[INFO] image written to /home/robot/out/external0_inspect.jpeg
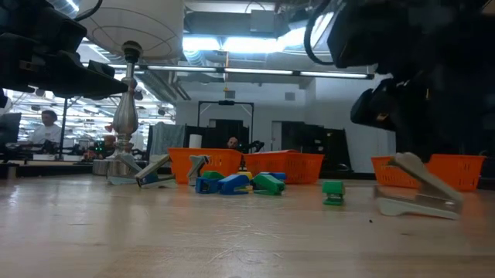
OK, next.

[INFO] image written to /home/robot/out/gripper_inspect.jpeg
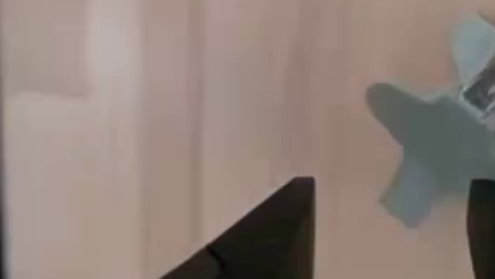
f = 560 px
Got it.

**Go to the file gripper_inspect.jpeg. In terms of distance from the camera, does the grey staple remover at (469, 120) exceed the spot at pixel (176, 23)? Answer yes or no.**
No

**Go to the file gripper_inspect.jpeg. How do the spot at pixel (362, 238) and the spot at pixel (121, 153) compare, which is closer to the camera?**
The spot at pixel (362, 238)

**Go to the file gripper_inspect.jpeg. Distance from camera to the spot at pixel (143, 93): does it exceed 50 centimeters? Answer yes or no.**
No

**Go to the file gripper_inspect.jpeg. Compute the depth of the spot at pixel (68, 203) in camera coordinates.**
About 21.4 centimeters

